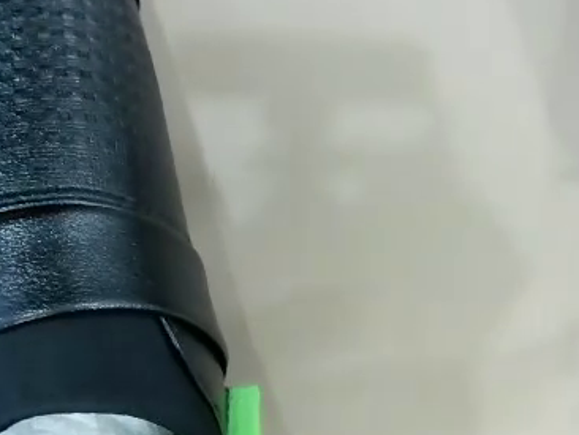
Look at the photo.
> how far is the spot at (127,313) from the spot at (530,144) in real life
[cm]
15.3
> Report the depth difference of the spot at (407,317) with respect to the spot at (90,287). [cm]
9.7
> Which one is less deep in the scene, the spot at (46,170) or the spot at (459,122)?
spot at (46,170)
